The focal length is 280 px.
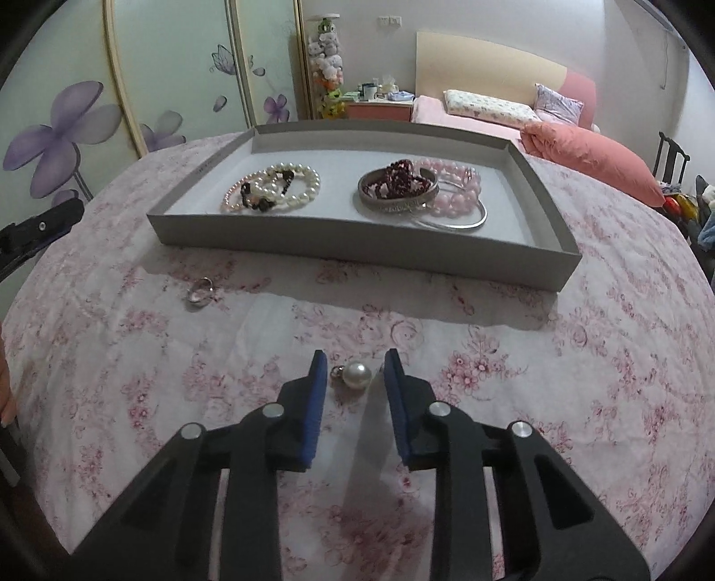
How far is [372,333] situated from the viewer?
0.460 ft

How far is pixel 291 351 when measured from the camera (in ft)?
0.444

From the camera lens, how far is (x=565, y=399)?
4.14 inches

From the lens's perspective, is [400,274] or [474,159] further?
[474,159]

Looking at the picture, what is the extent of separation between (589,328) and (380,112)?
75.56 inches

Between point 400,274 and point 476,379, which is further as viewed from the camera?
point 400,274

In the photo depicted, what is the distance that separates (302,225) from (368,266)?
4.7cm

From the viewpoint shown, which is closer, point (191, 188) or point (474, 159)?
point (191, 188)

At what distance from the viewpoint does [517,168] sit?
229 mm

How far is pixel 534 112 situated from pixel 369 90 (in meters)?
1.206

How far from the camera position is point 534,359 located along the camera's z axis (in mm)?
123

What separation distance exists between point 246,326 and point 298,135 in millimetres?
261

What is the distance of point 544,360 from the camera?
0.121 meters

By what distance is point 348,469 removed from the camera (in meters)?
0.098

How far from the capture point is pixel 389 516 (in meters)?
0.083

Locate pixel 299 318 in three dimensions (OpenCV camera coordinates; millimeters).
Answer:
(-31, 15, 148)

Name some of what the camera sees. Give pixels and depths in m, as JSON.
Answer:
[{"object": "grey tray", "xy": [357, 244], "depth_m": 0.156}]

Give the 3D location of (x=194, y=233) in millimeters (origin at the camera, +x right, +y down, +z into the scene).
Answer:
(-123, -44, 179)
